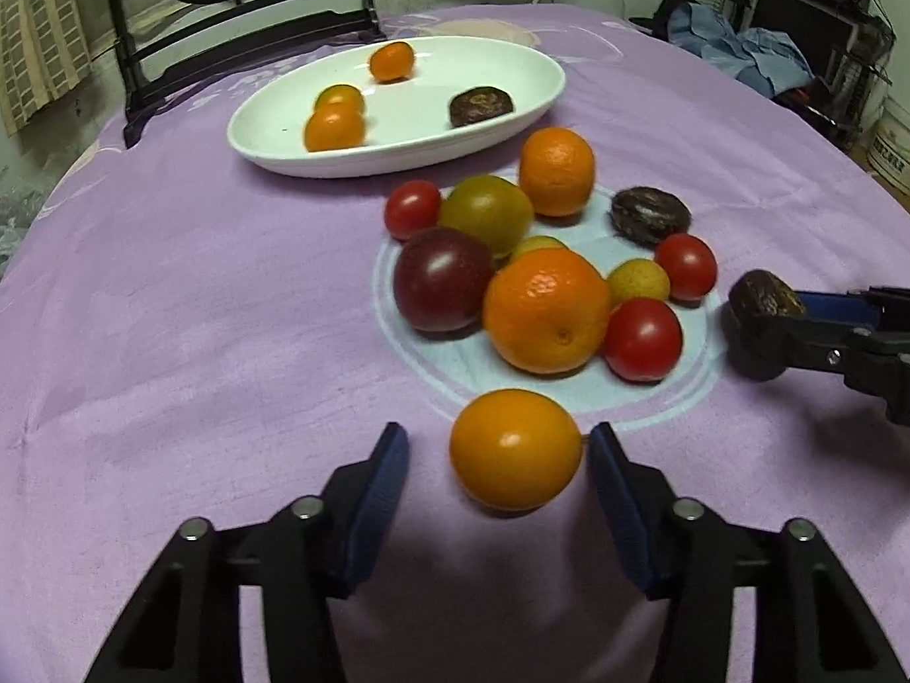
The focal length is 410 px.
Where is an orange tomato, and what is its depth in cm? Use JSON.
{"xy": [391, 61], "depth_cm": 29.5}
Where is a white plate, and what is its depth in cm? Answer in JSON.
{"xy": [410, 130], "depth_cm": 25.0}
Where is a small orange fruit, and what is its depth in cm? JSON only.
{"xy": [516, 447], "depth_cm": 10.0}
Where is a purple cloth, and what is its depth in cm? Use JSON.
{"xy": [186, 345], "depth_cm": 14.6}
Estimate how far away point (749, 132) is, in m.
0.30
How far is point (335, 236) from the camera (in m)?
0.19
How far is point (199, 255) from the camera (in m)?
0.18
